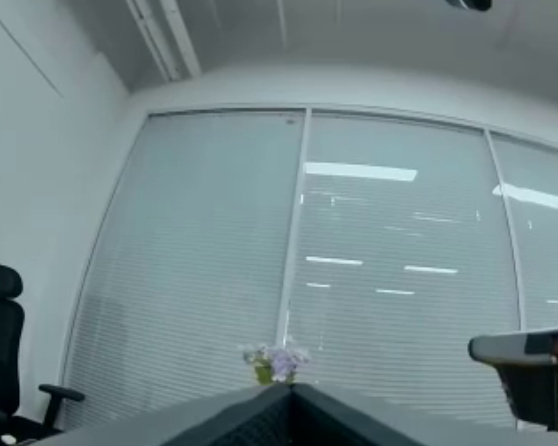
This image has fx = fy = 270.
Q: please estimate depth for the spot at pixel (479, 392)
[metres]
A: 0.774
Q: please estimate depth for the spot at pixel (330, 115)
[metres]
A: 1.394
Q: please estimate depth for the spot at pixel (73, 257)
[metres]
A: 1.156
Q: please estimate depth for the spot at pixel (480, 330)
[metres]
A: 0.880
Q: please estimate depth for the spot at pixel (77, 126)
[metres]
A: 1.248
